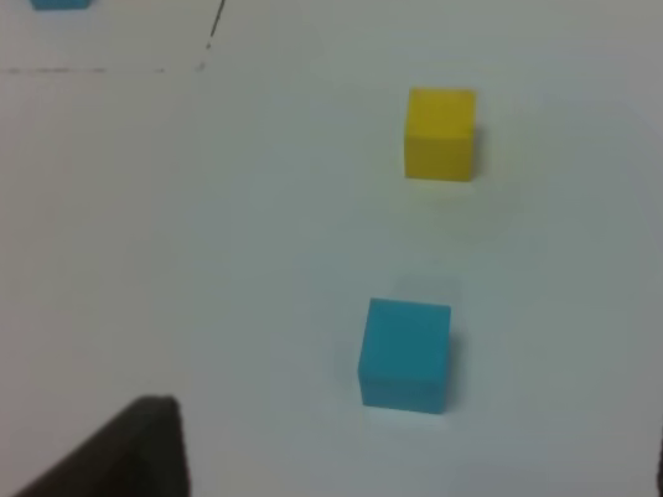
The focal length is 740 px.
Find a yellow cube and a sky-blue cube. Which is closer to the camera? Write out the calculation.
Yellow cube: pixel (439, 135), depth ≈ 42.9 cm
Sky-blue cube: pixel (404, 356), depth ≈ 34.1 cm
Compare the depths: 34.1 < 42.9
Closer to the camera: sky-blue cube
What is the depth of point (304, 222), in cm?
43.8
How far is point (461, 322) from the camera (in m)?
0.39
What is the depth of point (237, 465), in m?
0.35
